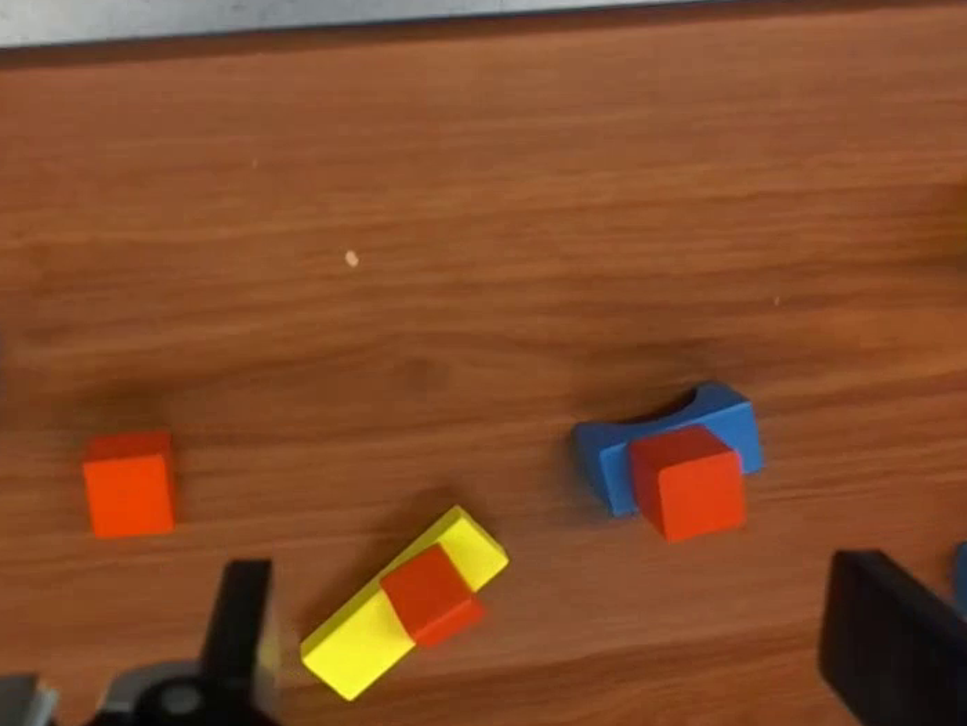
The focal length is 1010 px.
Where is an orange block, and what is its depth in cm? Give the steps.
Position in the image: (687, 473)
Edge pixels: (634, 494), (741, 470)
Size in pixels = sqrt((741 - 634)^2 + (494 - 470)^2) = 110 px
True size ≈ 3.8 cm
Distance = focal length * true size / size in pixels = 1010 * 3.8 / 110 = 34.9 cm
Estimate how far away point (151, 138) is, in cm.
35.3
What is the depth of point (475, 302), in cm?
38.6
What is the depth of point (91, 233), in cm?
36.2
